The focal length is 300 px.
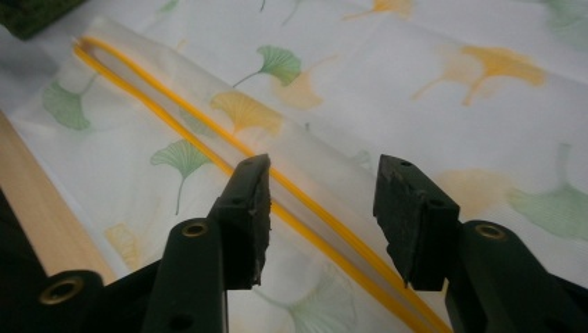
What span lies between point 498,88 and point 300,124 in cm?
14.1

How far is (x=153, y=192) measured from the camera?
215mm

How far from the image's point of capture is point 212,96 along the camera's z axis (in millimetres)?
248

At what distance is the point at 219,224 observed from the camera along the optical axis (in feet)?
0.24

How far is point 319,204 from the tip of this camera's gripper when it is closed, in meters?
0.08

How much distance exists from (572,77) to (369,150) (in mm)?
147

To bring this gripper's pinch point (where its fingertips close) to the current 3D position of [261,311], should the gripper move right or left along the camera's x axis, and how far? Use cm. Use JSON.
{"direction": "left", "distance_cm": 2.7}

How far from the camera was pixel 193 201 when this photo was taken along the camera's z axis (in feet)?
0.68

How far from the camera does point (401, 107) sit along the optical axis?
0.21 meters

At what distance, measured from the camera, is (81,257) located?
0.22 metres

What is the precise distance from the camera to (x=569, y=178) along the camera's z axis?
173 mm

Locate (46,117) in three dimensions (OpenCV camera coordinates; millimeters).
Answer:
(-224, -44, 271)

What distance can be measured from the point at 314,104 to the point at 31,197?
0.817 feet

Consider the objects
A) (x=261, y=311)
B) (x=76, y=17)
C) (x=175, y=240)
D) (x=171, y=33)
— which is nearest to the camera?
(x=175, y=240)

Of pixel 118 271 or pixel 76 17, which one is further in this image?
pixel 76 17

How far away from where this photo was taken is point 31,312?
5.1cm

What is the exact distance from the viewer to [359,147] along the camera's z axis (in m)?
0.20

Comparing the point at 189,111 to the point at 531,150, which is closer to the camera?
the point at 531,150

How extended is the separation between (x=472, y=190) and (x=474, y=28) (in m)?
0.14

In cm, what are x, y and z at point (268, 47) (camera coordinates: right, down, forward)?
(-2.2, -10.4, 26.4)

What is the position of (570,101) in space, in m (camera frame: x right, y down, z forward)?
(0.181, -0.042, 0.195)

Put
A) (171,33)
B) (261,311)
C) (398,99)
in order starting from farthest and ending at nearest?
(171,33) > (398,99) > (261,311)

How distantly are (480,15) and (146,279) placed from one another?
0.964ft

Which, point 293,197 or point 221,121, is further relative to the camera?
point 221,121

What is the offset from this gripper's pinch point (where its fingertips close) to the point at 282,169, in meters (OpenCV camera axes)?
(-0.016, -0.004, 0.093)

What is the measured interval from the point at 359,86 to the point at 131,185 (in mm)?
185

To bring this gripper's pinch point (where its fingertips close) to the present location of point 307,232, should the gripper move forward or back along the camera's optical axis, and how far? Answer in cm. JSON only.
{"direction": "forward", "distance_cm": 7.1}
